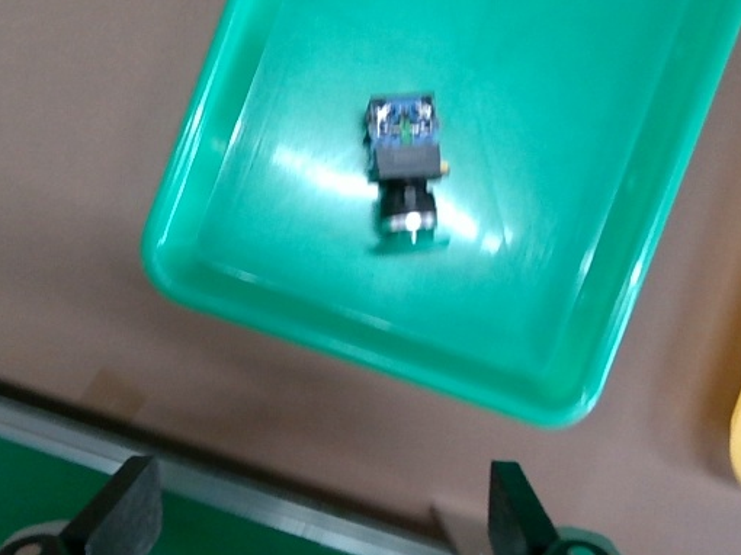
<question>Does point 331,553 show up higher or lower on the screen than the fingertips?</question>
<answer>In the frame, point 331,553 appears lower than the fingertips.</answer>
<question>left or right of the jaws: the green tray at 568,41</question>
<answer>Right!</answer>
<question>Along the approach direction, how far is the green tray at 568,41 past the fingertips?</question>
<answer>Around 16.9 cm to go.</answer>
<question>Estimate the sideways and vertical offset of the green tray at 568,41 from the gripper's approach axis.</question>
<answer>Move the gripper 12.5 cm to the right and 16.9 cm up.</answer>
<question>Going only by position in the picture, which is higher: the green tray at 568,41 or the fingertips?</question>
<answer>The green tray at 568,41 is higher in the picture.</answer>
